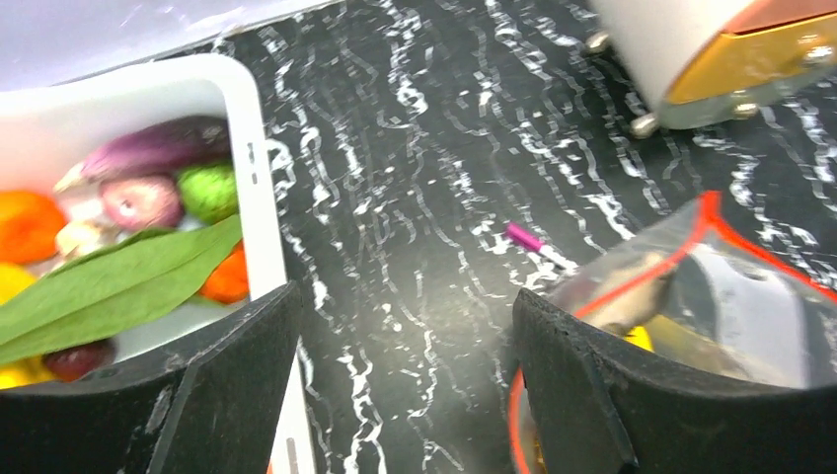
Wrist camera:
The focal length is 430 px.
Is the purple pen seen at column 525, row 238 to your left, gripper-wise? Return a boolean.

false

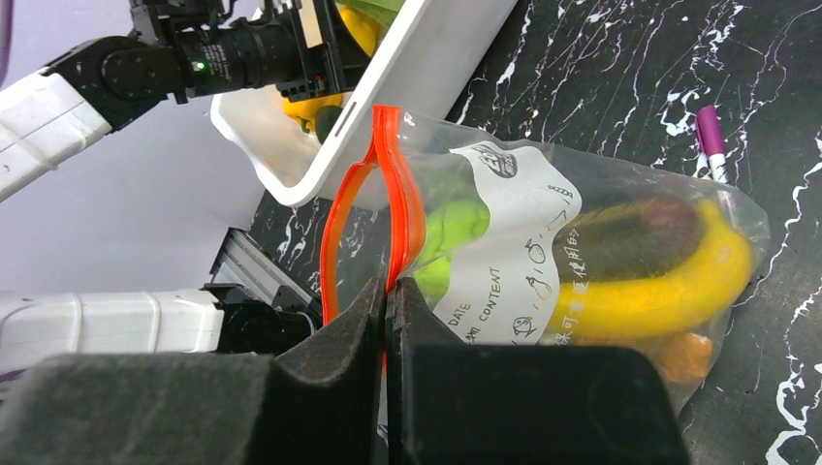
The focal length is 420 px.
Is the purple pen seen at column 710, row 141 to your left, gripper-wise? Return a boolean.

false

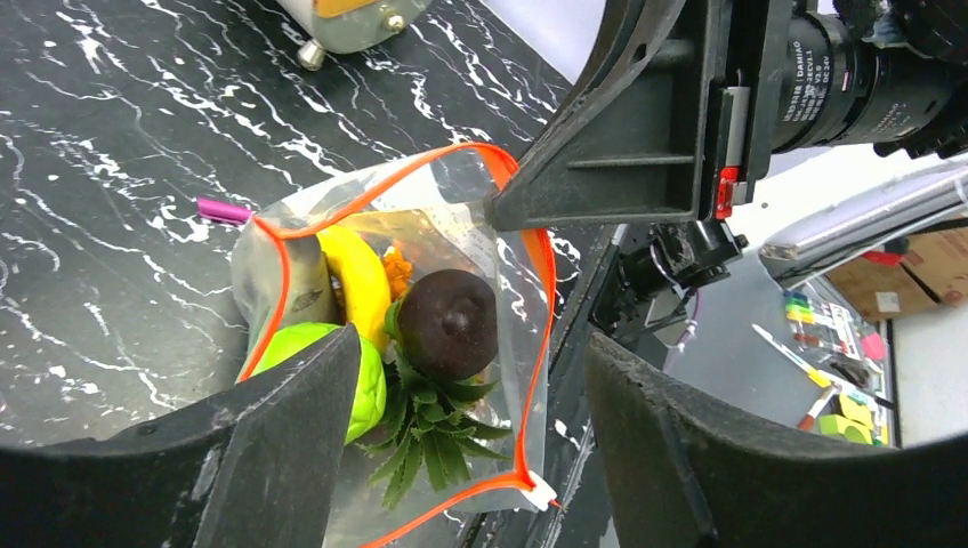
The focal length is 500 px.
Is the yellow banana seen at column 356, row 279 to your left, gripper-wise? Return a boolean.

true

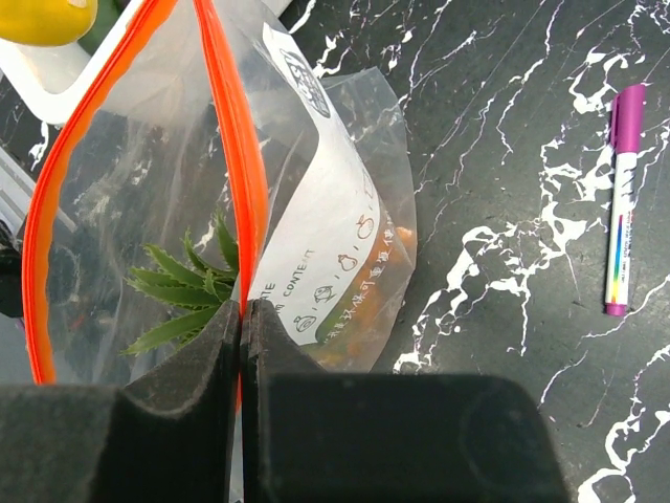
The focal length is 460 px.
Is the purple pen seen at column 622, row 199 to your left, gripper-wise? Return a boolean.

false

